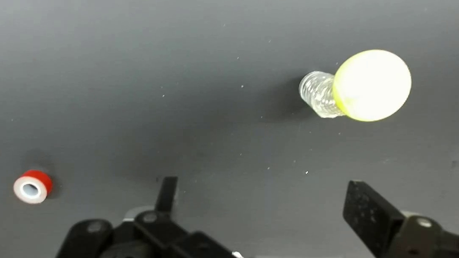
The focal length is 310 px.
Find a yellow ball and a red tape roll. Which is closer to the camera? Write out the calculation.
Yellow ball: at (372, 81), depth: about 31.9 cm
Red tape roll: at (32, 187), depth: about 52.1 cm
Compare the depths: 31.9 < 52.1
Closer to the camera: yellow ball
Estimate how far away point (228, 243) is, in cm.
60.5
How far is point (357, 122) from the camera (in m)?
0.511
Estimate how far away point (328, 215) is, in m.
0.588
